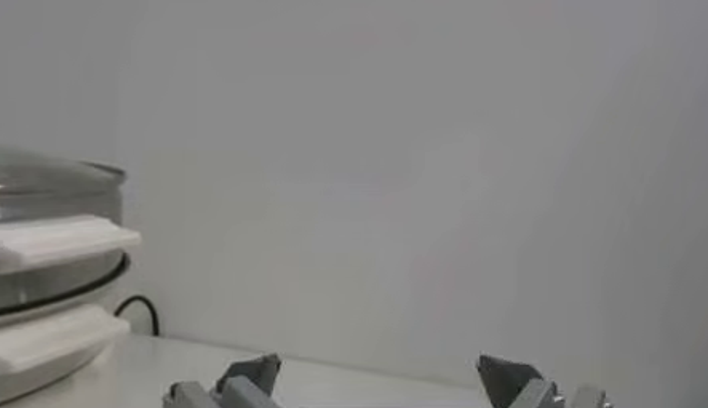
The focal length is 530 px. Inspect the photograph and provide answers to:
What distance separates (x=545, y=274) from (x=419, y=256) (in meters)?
0.133

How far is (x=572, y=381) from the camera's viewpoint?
555mm

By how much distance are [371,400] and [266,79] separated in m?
0.363

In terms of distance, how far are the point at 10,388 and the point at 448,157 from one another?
1.394 feet

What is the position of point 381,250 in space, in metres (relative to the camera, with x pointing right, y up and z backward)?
(0.030, -0.052, -0.585)

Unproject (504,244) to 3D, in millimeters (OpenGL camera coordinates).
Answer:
(158, -43, -555)

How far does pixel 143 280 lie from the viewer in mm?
655

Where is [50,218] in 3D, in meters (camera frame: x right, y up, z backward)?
(-0.181, -0.009, -0.315)

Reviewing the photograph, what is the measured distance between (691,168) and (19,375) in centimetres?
58.0

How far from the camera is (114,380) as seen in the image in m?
0.412

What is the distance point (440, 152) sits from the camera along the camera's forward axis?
0.560 metres

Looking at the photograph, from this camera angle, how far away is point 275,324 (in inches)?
24.47

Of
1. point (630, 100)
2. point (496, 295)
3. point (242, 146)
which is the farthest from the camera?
point (242, 146)

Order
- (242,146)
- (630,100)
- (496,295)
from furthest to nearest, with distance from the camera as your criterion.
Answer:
(242,146), (496,295), (630,100)

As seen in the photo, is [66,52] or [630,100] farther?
[66,52]

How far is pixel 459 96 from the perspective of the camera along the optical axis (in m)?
0.551

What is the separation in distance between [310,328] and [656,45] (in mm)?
459

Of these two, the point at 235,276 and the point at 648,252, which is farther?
the point at 235,276

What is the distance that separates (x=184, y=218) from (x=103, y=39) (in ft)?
0.753

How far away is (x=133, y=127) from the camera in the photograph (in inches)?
25.13

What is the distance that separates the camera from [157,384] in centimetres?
52.8

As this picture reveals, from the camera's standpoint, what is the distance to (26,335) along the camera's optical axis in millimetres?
290
